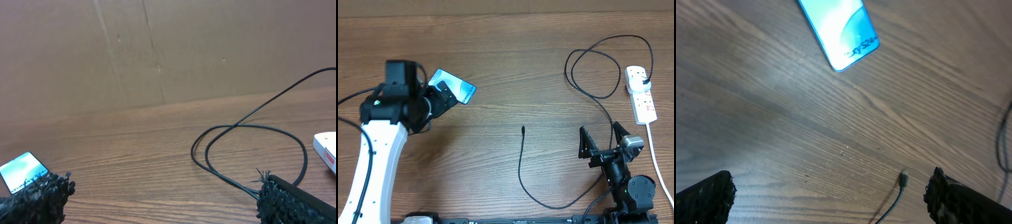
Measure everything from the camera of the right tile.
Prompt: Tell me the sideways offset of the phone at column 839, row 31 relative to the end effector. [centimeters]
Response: Right: 0.6 cm.

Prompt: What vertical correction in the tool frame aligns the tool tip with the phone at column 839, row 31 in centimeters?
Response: Up: 4.8 cm.

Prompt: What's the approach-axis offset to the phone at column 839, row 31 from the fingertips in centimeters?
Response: ~20.4 cm.

